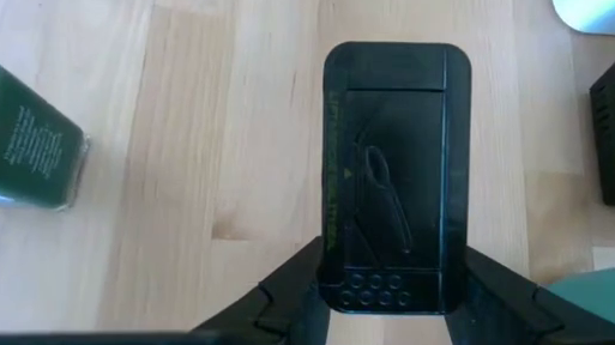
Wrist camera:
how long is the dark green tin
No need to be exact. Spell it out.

Fifty-six millimetres.

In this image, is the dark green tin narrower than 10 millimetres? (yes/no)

No.

